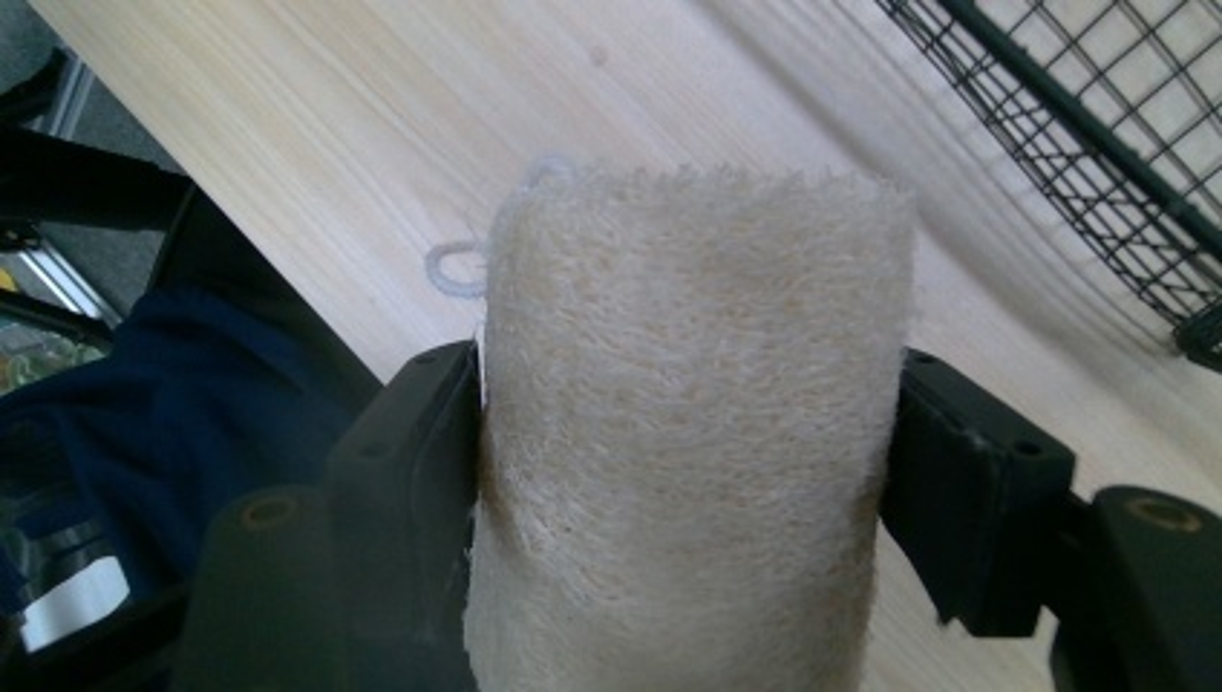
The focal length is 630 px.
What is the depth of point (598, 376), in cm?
7.5
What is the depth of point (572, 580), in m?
0.081
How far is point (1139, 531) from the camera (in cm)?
6.2
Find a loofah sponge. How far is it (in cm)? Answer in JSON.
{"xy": [698, 292], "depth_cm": 7.2}
